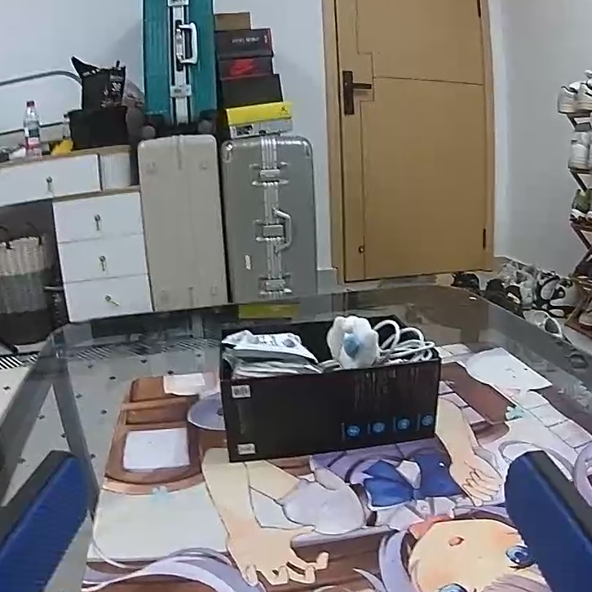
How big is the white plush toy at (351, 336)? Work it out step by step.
Real size ≈ 4.2 cm
Edge pixels: (350, 316), (355, 368)
Size in pixels = √((355 − 350)² + (368 − 316)²) = 52 px
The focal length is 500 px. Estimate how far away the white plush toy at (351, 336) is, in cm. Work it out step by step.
Depth = focal length × real size / size in pixels = 500 × 4.2 / 52 = 40.4 cm
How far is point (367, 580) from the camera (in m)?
0.258
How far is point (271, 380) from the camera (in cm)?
36.5
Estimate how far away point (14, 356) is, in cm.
172.4
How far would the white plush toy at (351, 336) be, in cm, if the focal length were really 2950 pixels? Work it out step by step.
Depth = focal length × real size / size in pixels = 2950 × 4.2 / 52 = 238.3 cm
